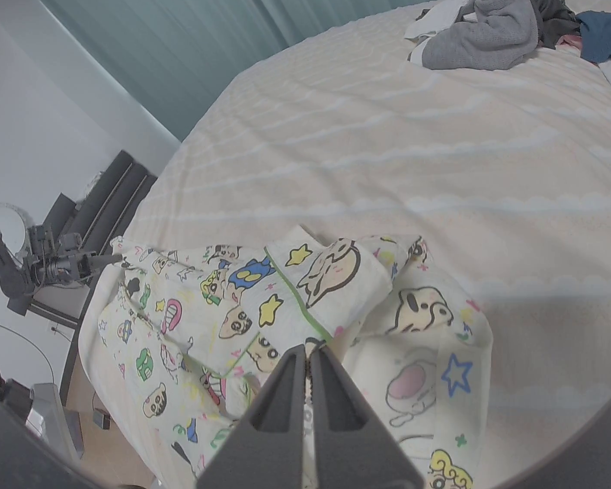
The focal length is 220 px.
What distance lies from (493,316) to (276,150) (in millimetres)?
365

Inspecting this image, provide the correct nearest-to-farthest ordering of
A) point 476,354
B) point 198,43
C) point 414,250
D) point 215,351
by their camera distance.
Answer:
point 476,354 < point 414,250 < point 215,351 < point 198,43

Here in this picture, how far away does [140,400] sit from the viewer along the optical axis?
0.221m

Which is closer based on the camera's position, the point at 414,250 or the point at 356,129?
the point at 414,250

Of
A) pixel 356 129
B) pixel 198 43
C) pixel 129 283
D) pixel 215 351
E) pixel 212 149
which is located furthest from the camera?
pixel 198 43

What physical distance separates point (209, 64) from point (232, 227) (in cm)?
170.4

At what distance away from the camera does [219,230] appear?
327mm

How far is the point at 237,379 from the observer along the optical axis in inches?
7.04

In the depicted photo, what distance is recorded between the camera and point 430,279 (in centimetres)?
14.4

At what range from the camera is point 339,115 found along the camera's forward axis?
0.325 meters

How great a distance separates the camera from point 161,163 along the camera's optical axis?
1915mm

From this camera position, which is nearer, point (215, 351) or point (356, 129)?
point (215, 351)

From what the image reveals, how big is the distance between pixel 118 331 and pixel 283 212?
38.2 cm

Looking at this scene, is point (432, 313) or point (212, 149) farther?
point (212, 149)

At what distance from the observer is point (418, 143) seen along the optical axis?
8.91 inches

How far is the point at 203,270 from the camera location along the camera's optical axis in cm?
27.5

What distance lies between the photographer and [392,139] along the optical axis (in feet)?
0.813

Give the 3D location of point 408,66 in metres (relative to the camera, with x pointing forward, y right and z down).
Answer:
(0.296, 0.182, -0.304)

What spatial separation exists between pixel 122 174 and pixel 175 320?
6.837 ft

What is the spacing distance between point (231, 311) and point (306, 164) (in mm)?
215

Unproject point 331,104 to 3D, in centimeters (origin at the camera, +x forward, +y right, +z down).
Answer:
(35.4, 4.8, -24.9)

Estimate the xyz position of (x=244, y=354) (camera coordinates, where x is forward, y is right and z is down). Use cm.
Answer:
(19.3, -5.6, 10.3)

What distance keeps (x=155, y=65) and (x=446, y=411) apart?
2318mm
